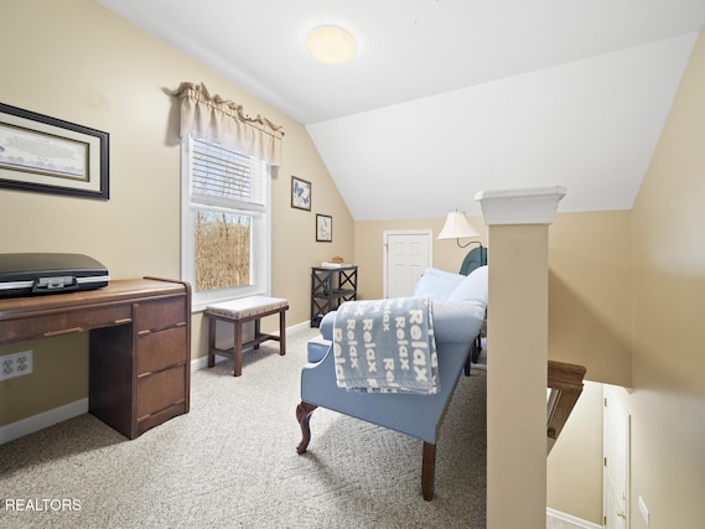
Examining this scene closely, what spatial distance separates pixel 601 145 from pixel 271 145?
3.28 meters

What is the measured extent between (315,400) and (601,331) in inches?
134

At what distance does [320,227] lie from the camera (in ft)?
13.0

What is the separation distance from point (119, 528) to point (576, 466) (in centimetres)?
503

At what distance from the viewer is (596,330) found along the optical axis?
309 cm

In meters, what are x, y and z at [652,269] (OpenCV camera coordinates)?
(2.72, 0.04, 2.44)

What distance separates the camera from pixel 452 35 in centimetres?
207

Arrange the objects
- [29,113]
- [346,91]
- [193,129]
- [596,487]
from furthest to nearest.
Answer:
[596,487]
[346,91]
[193,129]
[29,113]

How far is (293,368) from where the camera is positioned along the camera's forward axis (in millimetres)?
2555

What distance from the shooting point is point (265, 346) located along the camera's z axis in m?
3.11

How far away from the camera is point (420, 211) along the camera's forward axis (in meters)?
4.23

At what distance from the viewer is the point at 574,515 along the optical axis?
139 inches

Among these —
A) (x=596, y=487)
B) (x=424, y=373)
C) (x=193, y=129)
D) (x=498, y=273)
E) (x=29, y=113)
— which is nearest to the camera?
(x=498, y=273)

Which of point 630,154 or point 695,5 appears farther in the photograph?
point 630,154

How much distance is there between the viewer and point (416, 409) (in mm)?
1215

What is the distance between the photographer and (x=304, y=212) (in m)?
3.67

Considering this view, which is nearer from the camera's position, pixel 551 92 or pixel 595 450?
pixel 551 92

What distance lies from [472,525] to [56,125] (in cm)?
294

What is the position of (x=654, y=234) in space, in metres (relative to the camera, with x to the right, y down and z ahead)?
(2.71, -0.27, 2.41)

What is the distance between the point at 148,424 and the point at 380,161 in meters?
3.48

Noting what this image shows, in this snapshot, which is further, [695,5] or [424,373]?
[695,5]

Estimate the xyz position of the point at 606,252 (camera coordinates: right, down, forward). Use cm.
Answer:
(287, -14, 306)

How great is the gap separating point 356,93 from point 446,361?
2.80m
